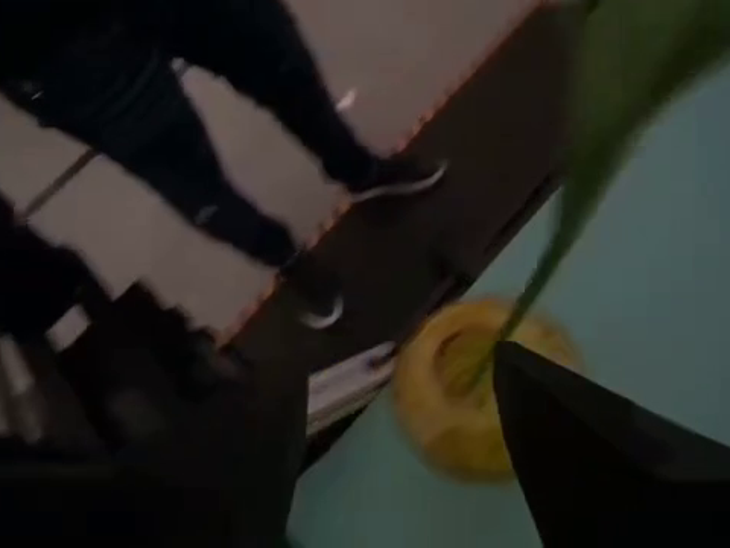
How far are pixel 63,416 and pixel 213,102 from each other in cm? 179.9cm.
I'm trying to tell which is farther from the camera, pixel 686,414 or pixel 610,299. Pixel 610,299.
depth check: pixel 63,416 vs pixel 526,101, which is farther Pixel 526,101.
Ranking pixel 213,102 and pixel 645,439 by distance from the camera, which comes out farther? Pixel 213,102.
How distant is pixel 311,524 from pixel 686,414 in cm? 18.6cm.
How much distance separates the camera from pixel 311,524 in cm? 24.5cm.
